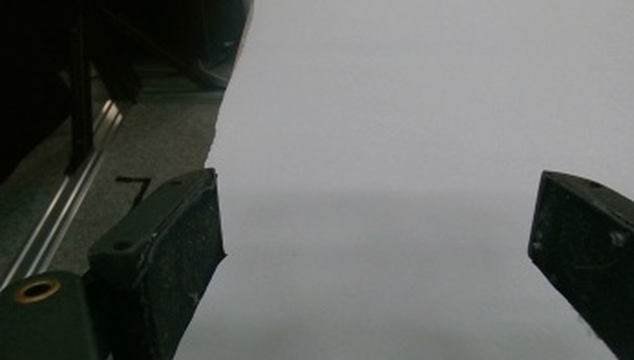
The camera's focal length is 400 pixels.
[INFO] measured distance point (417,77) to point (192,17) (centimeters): 120.0
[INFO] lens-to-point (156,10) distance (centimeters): 119.9
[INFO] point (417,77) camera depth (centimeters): 20.5
